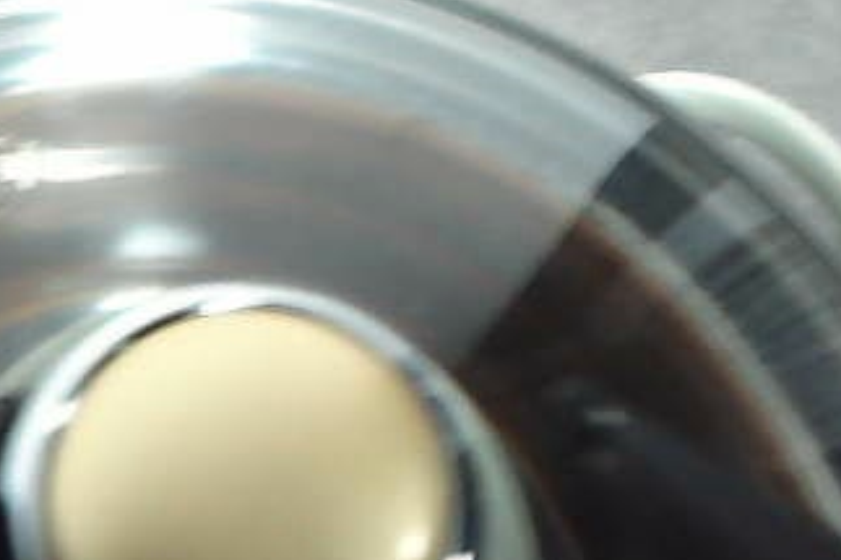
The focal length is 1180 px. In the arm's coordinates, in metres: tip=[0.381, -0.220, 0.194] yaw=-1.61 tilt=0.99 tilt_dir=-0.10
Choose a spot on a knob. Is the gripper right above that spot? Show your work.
Knob: at (251, 504)
Going straight down, the gripper lands at: (289, 423)
Offset right in the picture ≈ -0.005 m
Offset up in the picture ≈ -0.016 m
Picture right, in the arm's axes = (cos(yaw), sin(yaw)) = (cos(-1.61), sin(-1.61)) = (-0.039, -0.999)
Picture up, in the arm's axes = (-sin(yaw), cos(yaw)) = (0.999, -0.039)
Move = offset right * picture right + offset up * picture up = -0.005 * (-0.039, -0.999) + (-0.016) * (0.999, -0.039) = (-0.016, 0.006) m
New position = tip + move = (0.381, -0.220) + (-0.016, 0.006) = (0.365, -0.214) m
Length of the move = sqrt((-0.016)^2 + 0.006^2) = 0.017 m
Lined up (within 0.02 m)? 0.017 < 0.02, so yes
